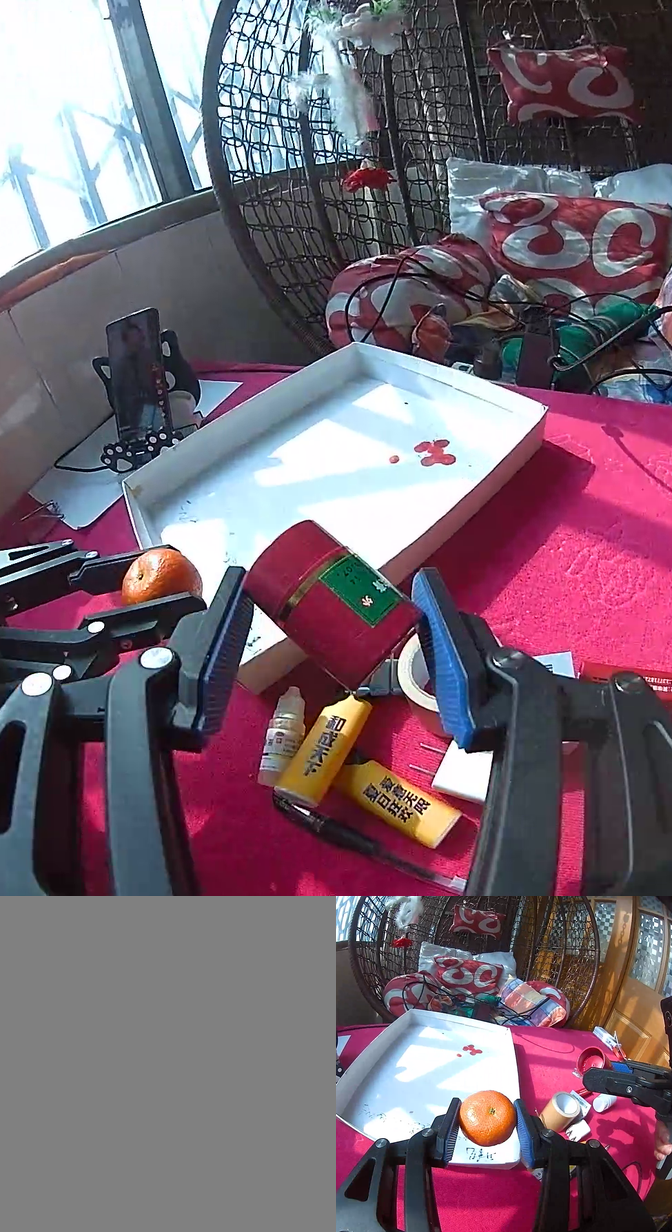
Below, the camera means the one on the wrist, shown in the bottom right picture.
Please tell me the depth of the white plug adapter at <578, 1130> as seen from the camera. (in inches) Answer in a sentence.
From where the picture was taken, the white plug adapter at <578, 1130> is about 7.8in away.
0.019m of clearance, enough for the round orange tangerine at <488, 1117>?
no
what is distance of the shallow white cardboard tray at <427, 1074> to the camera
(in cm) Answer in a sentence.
The distance between the lens and the shallow white cardboard tray at <427, 1074> is 25.1cm.
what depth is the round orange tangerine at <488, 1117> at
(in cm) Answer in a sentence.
The round orange tangerine at <488, 1117> appears at a camera distance of 9.5cm.
